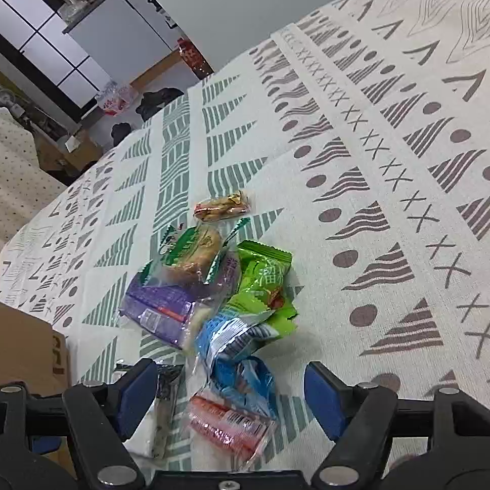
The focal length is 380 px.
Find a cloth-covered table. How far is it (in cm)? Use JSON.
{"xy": [446, 171], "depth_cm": 22.6}
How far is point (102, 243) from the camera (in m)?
0.479
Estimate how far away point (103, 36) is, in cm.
221.1
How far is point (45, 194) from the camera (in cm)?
101.6
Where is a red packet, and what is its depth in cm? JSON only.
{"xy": [226, 424], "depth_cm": 21.4}
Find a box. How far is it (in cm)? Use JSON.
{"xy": [10, 348], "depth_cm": 30.6}
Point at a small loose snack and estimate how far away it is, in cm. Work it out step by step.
Pixel: (221, 206)
Opposite edges: (194, 216), (248, 201)
Span in pixels = √((248 − 194)² + (216 − 201)²) = 56 px
Real span ≈ 5.3 cm
Distance from the camera = focal length × real span / span in pixels = 380 × 5.3 / 56 = 36.0 cm
